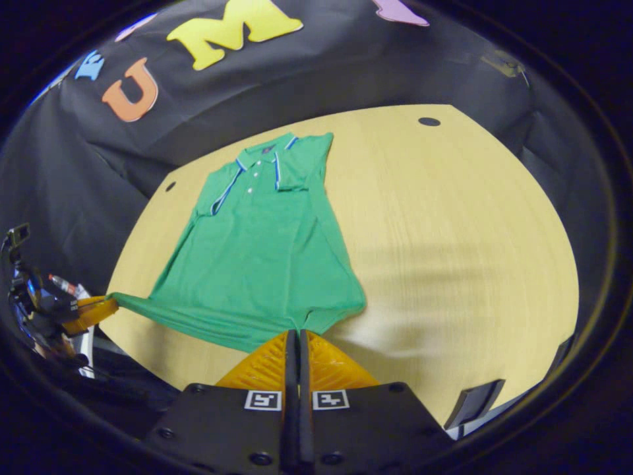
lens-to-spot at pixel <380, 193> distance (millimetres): 297
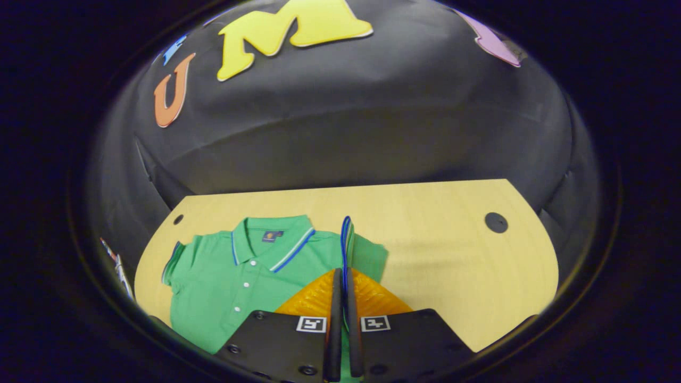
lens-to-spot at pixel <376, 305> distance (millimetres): 75
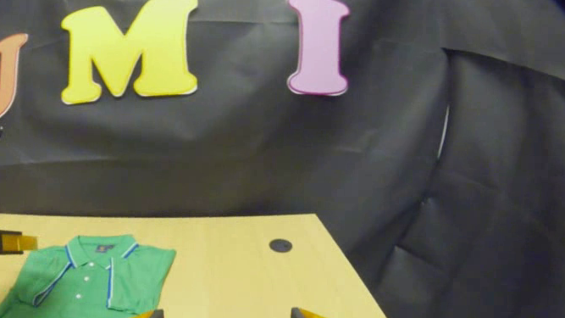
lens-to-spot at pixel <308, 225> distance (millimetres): 710
